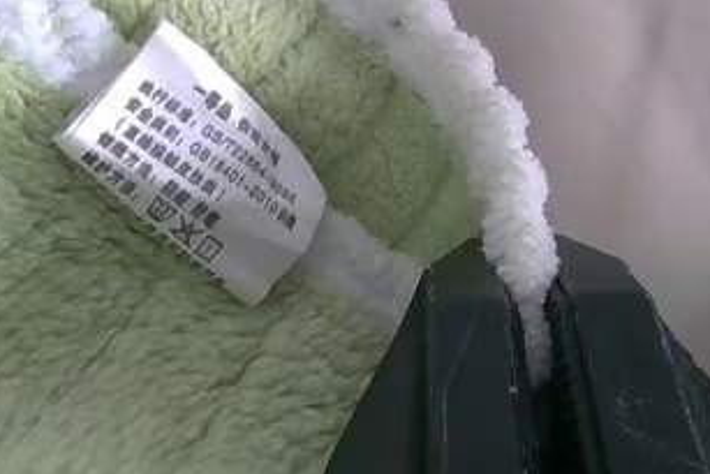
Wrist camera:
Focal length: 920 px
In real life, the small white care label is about 28mm long.
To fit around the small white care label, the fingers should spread 18mm.
